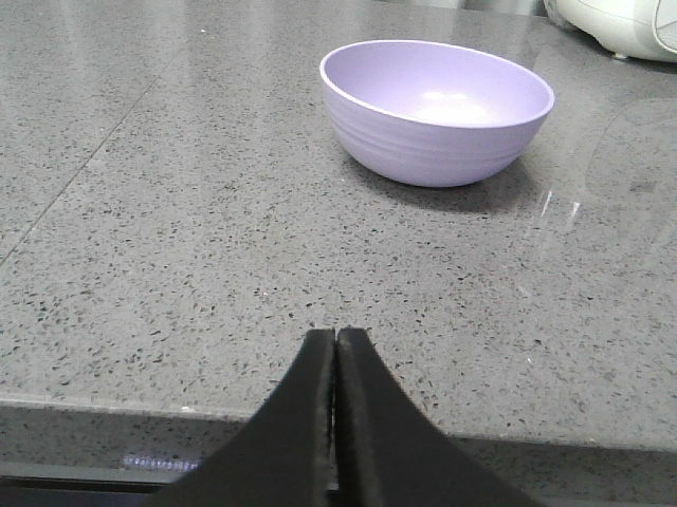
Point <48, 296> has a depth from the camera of 8.7 inches.
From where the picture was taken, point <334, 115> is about 11.5 inches away.
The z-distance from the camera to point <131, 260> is 9.6 inches.
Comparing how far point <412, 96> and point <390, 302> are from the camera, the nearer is point <390, 302>.
